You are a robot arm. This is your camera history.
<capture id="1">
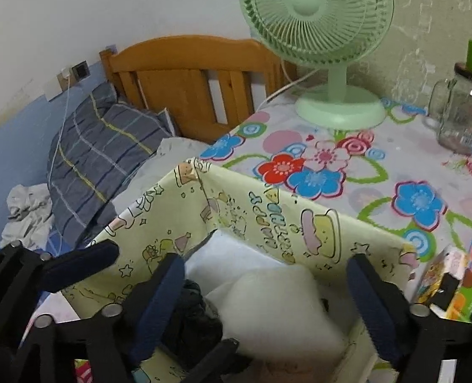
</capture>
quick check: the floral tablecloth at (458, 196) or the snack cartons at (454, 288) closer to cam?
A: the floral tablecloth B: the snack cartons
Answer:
B: the snack cartons
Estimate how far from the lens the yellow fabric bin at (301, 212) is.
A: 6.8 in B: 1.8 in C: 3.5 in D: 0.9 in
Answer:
A: 6.8 in
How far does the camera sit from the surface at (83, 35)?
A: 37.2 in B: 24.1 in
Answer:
A: 37.2 in
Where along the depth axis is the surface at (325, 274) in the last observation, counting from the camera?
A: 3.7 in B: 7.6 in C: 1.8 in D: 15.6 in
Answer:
B: 7.6 in
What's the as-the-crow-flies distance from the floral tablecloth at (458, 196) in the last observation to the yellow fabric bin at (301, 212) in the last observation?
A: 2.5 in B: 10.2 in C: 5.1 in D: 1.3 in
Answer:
B: 10.2 in
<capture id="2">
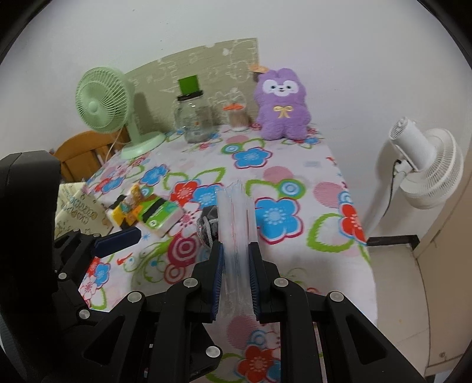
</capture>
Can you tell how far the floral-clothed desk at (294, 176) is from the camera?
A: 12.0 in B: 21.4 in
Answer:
A: 12.0 in
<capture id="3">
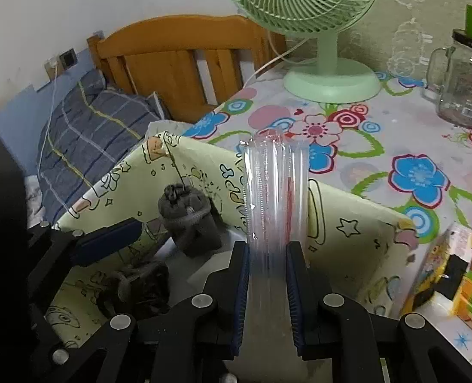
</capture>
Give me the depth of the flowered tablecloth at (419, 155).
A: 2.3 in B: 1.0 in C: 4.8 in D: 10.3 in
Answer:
D: 10.3 in
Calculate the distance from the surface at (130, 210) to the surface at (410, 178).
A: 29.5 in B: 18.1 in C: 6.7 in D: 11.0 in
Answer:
D: 11.0 in
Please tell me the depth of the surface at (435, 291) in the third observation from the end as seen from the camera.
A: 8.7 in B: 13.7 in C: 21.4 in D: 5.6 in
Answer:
D: 5.6 in
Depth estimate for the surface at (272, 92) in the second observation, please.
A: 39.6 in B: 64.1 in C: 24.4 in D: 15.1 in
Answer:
D: 15.1 in
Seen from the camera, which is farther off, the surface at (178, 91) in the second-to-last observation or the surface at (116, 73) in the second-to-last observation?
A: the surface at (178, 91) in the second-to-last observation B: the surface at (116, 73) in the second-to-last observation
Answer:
A: the surface at (178, 91) in the second-to-last observation
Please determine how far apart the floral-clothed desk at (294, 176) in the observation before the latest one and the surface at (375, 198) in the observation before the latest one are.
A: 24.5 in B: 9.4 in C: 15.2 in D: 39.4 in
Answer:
A: 24.5 in
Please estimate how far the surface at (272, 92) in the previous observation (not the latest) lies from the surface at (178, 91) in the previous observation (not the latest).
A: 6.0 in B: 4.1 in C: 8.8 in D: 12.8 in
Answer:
D: 12.8 in
